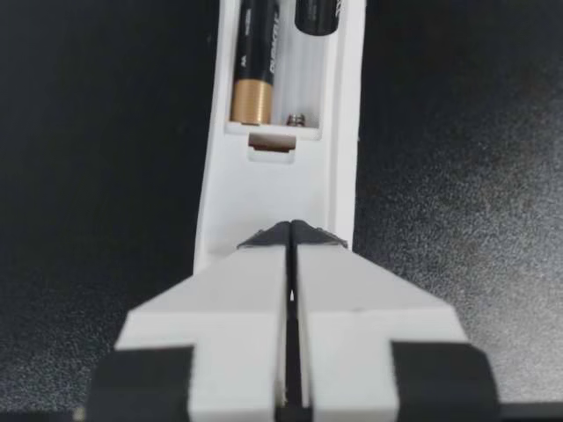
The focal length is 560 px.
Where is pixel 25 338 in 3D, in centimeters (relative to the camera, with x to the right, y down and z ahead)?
(-10.4, 5.0, 21.3)

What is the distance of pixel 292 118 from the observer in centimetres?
19.5

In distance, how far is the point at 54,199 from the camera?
220 mm

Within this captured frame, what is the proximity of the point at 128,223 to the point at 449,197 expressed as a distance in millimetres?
127

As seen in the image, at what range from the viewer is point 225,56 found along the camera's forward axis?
0.627ft

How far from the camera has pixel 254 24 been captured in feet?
0.626

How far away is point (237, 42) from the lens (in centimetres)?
19.3

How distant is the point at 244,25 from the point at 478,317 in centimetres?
14.1

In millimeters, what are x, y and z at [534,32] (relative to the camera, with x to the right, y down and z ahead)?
(99, -74, 236)

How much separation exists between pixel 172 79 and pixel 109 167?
0.143 ft

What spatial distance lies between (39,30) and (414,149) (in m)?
0.162

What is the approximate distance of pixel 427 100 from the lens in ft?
0.754

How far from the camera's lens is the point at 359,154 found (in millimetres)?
226

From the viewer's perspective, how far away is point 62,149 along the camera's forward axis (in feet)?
0.730

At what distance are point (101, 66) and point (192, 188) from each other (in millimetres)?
63

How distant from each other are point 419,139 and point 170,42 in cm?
10.9

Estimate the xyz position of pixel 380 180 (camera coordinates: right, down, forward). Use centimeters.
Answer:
(3.3, -1.1, 22.5)

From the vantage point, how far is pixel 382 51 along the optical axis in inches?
9.11
